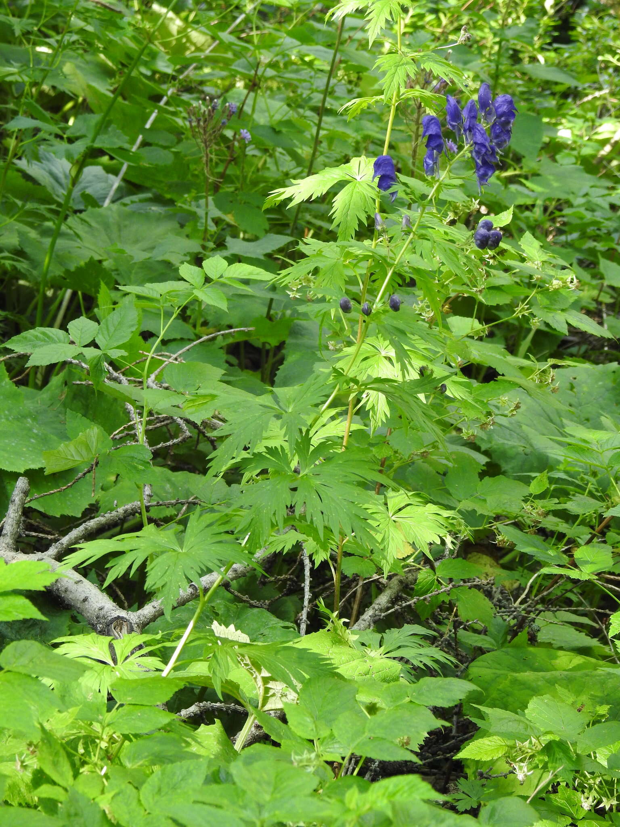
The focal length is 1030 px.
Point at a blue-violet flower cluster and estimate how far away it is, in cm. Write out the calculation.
Position in the image: (472, 131)
Opposite edges: (424, 158), (516, 108)
Size in the image = sqrt((516 - 424)^2 + (158 - 108)^2) = 105 px
Real size ≈ 11.3 cm
Depth = focal length * real size / size in the image = 1030 * 11.3 / 105 = 110.8 cm
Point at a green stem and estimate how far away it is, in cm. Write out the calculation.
Position in the image: (320, 116)
Opposite edges: (292, 233), (343, 16)
Size in the image = sqrt((343 - 292)^2 + (233 - 16)^2) = 223 px
Real size ≈ 40.8 cm
Depth = focal length * real size / size in the image = 1030 * 40.8 / 223 = 188.4 cm
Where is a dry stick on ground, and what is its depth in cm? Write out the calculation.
Position in the image: (385, 599)
Opposite edges: (356, 629), (416, 571)
Size in the image = sqrt((416 - 356)^2 + (629 - 571)^2) = 83 px
Real size ≈ 9.9 cm
Depth = focal length * real size / size in the image = 1030 * 9.9 / 83 = 122.9 cm
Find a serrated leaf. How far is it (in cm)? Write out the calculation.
Position in the image: (77, 451)
Opposite edges: (45, 467), (107, 436)
Size in the image = sqrt((107 - 45)^2 + (467 - 436)^2) = 69 px
Real size ≈ 7.2 cm
Depth = focal length * real size / size in the image = 1030 * 7.2 / 69 = 107.5 cm
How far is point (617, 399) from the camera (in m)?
1.651
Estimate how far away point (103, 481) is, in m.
1.311
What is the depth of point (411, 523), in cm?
107.2
